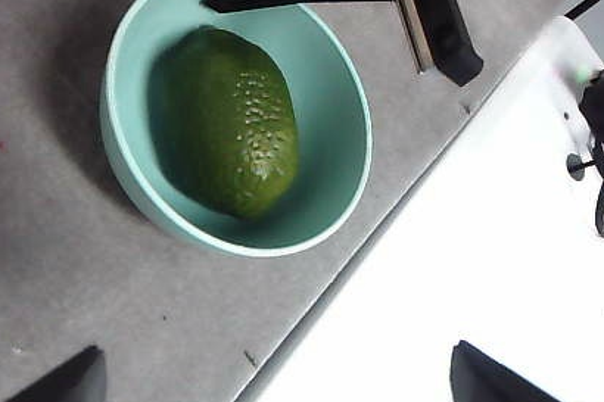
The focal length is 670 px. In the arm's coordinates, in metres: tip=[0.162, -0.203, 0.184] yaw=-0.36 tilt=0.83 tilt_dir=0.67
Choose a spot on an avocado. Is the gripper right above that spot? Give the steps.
Avocado: at (227, 121)
Spot straight below the gripper: (74, 396)
Error right in the picture ≈ 0.037 m
Error up in the picture ≈ 0.104 m
Picture right, in the arm's axes = (cos(yaw), sin(yaw)) = (cos(-0.36), sin(-0.36)) = (0.936, -0.352)
Picture up, in the arm's axes = (-sin(yaw), cos(yaw)) = (0.352, 0.936)
Move = error right × picture right + error up × picture up = 0.037 × (0.936, -0.352) + 0.104 × (0.352, 0.936) = (0.071, 0.084) m
Goal = tip + move = (0.162, -0.203) + (0.071, 0.084) = (0.233, -0.119) m
Distance to move = √(0.071² + 0.084²) = 0.110 m
Lined up (within 0.02 m)? 0.110 ≥ 0.02, so no
